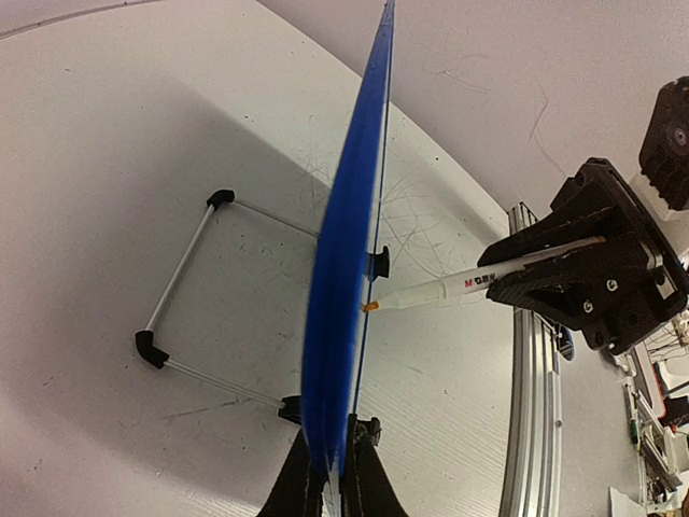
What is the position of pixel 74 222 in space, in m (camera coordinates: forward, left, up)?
(0.212, 0.183, 0.021)

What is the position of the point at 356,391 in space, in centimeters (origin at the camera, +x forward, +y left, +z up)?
(27.4, -1.7, -11.0)

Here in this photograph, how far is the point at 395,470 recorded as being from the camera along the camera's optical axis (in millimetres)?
251

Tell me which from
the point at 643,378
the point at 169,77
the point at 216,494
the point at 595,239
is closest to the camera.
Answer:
the point at 595,239

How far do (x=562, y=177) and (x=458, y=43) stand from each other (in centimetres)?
33.9

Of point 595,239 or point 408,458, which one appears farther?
point 408,458

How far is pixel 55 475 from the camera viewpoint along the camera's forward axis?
13.0 cm

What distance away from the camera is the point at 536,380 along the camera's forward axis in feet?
1.336

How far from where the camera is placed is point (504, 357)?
417mm

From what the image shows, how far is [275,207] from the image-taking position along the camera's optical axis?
0.331m

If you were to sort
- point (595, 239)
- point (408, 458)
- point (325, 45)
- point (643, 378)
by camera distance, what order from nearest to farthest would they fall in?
point (595, 239), point (408, 458), point (325, 45), point (643, 378)

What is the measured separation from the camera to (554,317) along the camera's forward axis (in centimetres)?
17.4

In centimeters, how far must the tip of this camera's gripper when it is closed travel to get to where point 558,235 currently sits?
14.2

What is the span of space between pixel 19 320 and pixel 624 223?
34.2cm

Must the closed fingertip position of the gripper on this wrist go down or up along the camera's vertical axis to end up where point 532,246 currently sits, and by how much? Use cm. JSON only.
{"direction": "up", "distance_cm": 5.5}

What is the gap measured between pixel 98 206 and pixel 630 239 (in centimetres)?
33.1

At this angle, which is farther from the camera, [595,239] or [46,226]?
[46,226]

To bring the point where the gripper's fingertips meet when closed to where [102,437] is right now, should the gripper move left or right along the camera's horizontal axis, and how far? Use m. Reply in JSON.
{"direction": "left", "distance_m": 0.130}

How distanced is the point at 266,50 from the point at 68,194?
401 mm

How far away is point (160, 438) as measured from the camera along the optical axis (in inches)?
7.01

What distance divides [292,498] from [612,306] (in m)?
0.188

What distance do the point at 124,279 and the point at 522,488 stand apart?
41.3cm

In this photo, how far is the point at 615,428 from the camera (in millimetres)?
505

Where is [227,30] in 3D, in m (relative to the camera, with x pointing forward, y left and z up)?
(0.476, 0.165, 0.338)

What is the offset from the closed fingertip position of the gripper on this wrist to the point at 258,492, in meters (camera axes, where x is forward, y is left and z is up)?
(0.097, 0.048, -0.097)

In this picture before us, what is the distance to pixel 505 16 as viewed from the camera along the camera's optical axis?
20.09 inches

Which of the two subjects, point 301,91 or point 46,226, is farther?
point 301,91
